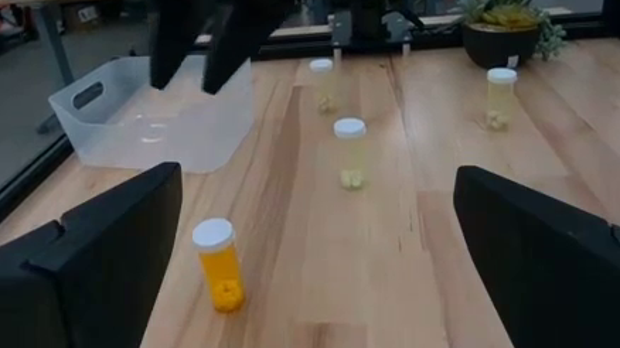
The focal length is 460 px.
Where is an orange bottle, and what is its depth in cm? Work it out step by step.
Pixel: (218, 263)
Edge pixels: (203, 268), (238, 262)
Size in pixels = √((238 − 203)² + (268 − 262)²) = 36 px
True size ≈ 2.2 cm
Depth = focal length × true size / size in pixels = 460 × 2.2 / 36 = 28.1 cm
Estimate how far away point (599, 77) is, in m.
0.562
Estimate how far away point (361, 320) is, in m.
0.288
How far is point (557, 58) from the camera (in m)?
0.624
